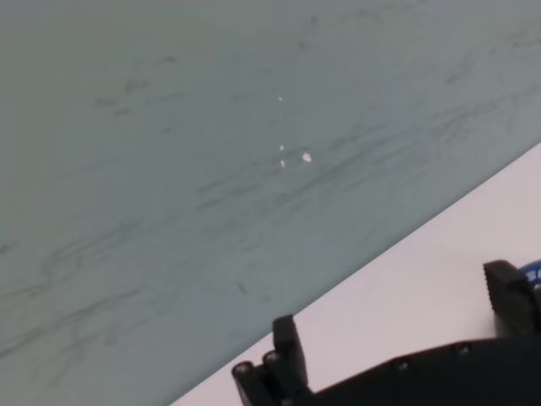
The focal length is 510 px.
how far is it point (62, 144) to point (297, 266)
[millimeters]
222mm

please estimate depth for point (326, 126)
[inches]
19in

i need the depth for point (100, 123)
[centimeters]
36cm

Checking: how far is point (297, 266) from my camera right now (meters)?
0.46m

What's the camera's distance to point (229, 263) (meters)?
0.42m

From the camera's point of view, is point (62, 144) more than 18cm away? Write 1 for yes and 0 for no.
1

